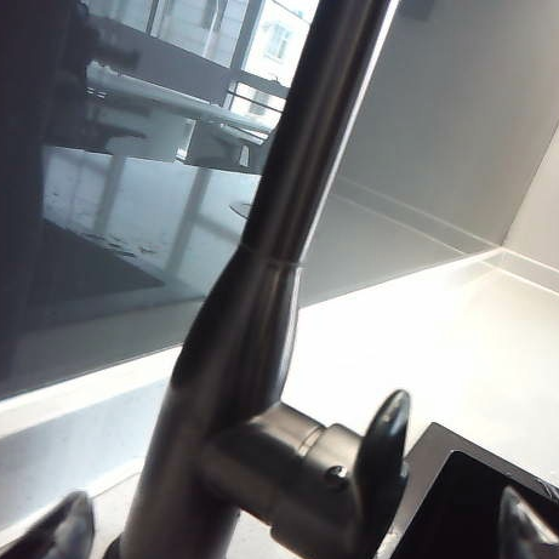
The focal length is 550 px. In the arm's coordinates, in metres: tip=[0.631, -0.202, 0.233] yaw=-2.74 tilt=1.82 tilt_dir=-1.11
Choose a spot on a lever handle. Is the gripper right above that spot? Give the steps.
Lever handle: at (380, 455)
Where the gripper would land: below the image
Error right in the image: about 0.017 m
Error up in the image: about 0.024 m
Image right, in the arm's axes = (cos(yaw), sin(yaw)) = (cos(-2.74), sin(-2.74)) = (-0.920, -0.391)
Image up, in the arm's axes = (-sin(yaw), cos(yaw)) = (0.391, -0.920)
Move = error right * image right + error up * image up = 0.017 * (-0.920, -0.391) + 0.024 * (0.391, -0.920) = (-0.006, -0.029) m
New position = tip + move = (0.631, -0.202) + (-0.006, -0.029) = (0.625, -0.231) m
Distance to move = sqrt((-0.006)^2 + (-0.029)^2) = 0.030 m
Lined up (within 0.02 m)? 0.030 >= 0.02, so no
